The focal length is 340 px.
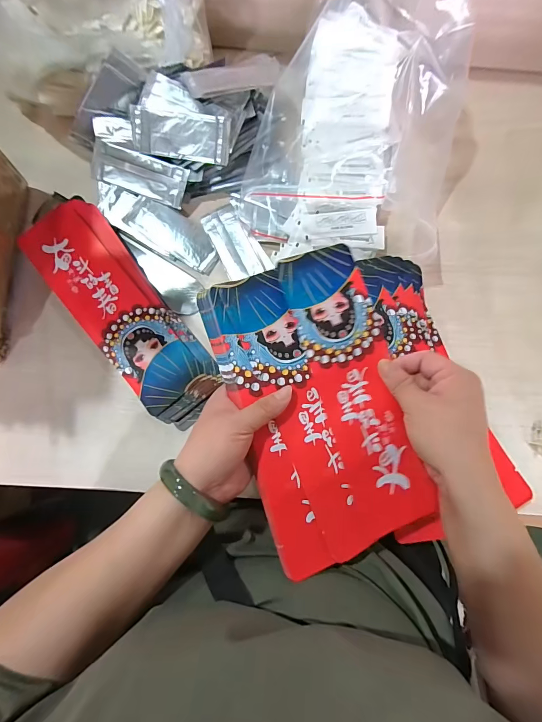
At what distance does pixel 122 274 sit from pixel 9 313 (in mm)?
147

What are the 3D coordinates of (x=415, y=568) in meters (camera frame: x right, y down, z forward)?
(0.151, 0.218, 0.360)

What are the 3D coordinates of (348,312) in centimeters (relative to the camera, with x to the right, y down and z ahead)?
(7.6, -4.7, 33.4)

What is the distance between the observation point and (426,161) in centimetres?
40.6

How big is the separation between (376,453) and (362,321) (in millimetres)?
126

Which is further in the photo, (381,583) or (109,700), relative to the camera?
(381,583)

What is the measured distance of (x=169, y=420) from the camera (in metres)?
0.395

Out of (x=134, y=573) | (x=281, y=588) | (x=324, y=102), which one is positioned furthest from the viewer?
(x=324, y=102)

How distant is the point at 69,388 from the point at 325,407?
1.011 feet

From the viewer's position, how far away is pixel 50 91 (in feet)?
1.377

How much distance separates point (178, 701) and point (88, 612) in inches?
4.40

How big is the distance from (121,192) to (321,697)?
51.9 centimetres

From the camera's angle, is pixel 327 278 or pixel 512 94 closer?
pixel 327 278

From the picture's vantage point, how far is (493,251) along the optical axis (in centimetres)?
44.6

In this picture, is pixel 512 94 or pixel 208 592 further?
pixel 512 94

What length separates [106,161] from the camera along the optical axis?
43.1cm

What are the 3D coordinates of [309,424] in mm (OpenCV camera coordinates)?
(35, 59, 315)

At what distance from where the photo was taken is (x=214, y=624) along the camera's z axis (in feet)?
0.699

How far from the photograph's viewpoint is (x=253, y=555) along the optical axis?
0.319m

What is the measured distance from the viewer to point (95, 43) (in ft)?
1.256

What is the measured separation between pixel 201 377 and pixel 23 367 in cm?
21.7

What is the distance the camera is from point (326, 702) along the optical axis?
0.182 m

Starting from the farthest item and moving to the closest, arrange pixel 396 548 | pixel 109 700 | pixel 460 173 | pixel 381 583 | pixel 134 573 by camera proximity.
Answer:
pixel 460 173, pixel 396 548, pixel 381 583, pixel 134 573, pixel 109 700
